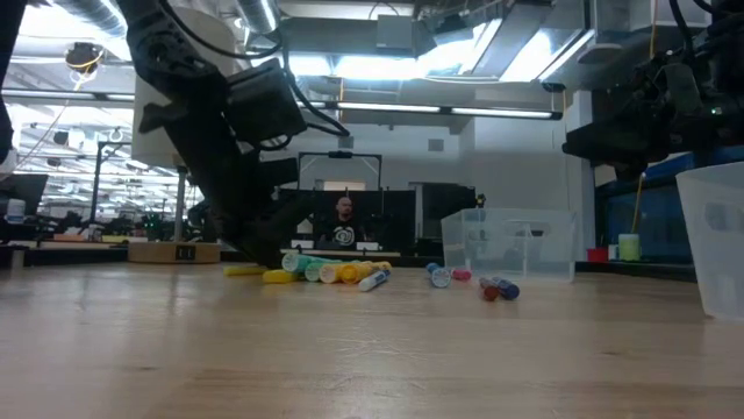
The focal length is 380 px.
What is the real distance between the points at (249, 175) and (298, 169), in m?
0.07
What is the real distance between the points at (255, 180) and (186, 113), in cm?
9.5
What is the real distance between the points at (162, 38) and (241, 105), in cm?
9.4
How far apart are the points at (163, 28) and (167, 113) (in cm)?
8.4
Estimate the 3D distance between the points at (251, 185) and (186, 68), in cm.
12.6
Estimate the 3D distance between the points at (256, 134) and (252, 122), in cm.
1.5
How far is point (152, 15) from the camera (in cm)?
37.3
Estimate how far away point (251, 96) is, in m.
0.36
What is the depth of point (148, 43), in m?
0.35
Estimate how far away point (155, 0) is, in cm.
38.0
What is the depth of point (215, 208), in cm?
39.8
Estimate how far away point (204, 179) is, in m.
0.37
